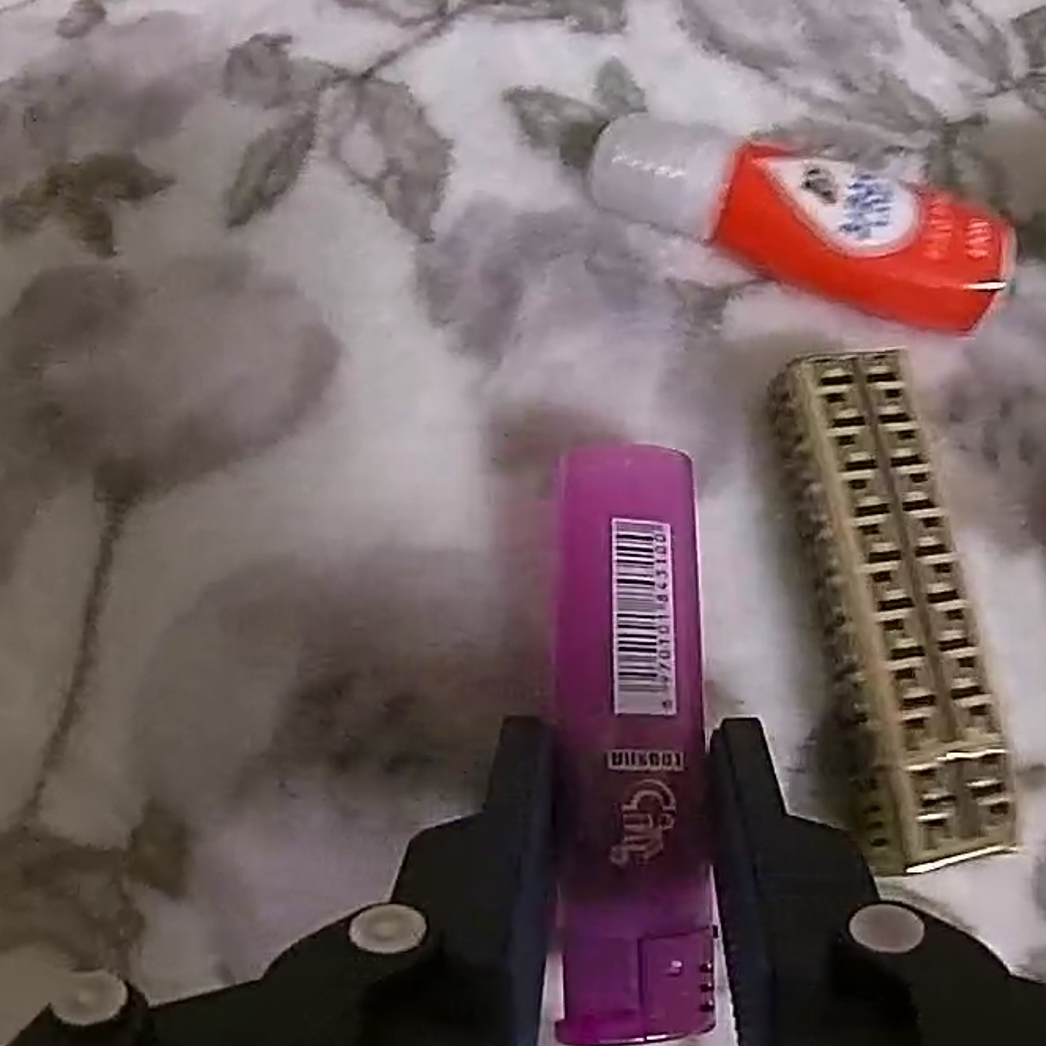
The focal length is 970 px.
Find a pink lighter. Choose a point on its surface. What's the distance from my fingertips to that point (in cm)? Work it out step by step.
Where the fingertips would meet: pixel (619, 752), depth ≈ 13.1 cm
Pink lighter: pixel (628, 636), depth ≈ 12.1 cm
Forward = object depth − fingertip depth = 12.1 − 13.1 = -1.0 cm
Right of the fingertips ≈ 0.1 cm
Down from the fingertips ≈ -1.8 cm
Distance = √(forward² + right² + down²) = √((-1.0)² + 0.1² + (-1.8)²) = 2.1 cm
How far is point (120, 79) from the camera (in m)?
0.17
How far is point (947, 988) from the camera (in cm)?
6.8
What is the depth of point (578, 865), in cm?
11.2
